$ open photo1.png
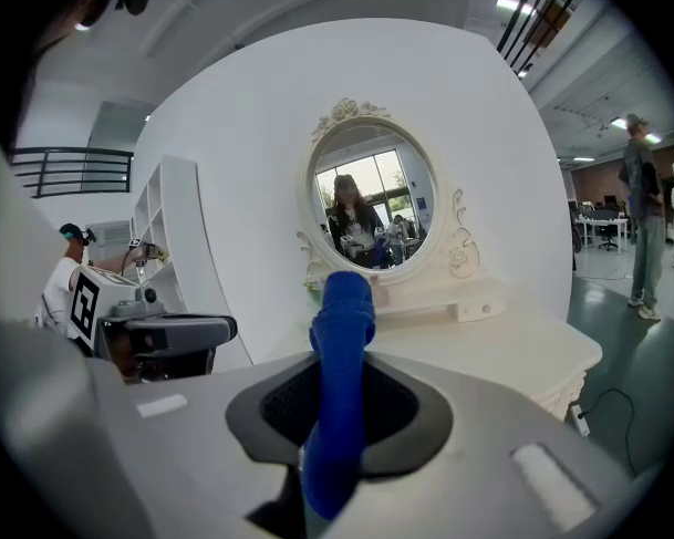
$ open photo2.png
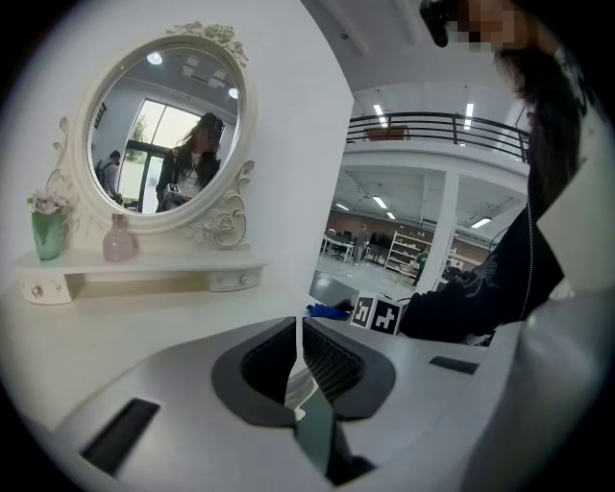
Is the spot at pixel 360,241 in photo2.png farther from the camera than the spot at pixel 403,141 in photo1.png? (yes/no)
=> yes
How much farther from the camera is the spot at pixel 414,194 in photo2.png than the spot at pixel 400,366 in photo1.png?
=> 3105 millimetres
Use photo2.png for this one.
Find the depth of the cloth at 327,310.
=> approximately 351 millimetres
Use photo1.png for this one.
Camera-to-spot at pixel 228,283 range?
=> approximately 926 millimetres
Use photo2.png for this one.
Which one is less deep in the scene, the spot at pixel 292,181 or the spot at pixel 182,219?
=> the spot at pixel 182,219
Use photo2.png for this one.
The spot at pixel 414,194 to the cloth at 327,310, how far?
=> approximately 4220 millimetres
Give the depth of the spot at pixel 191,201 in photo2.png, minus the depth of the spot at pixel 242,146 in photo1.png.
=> -338 millimetres
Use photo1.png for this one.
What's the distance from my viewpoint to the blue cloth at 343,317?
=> approximately 75 millimetres
